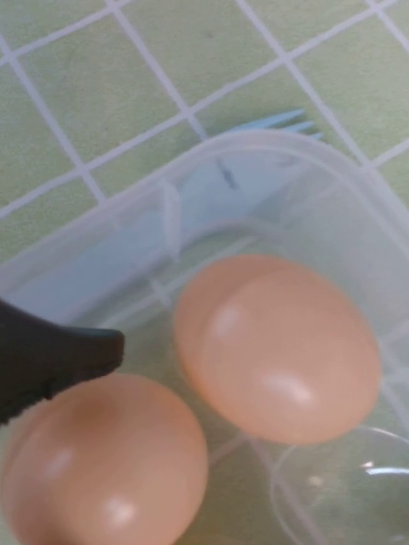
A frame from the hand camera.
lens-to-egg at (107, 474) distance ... 0.123m.
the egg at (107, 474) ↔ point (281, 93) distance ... 0.145m.
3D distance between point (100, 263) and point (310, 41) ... 0.115m.
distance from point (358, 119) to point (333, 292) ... 0.087m.
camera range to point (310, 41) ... 0.215m.
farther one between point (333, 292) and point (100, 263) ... Point (100, 263).
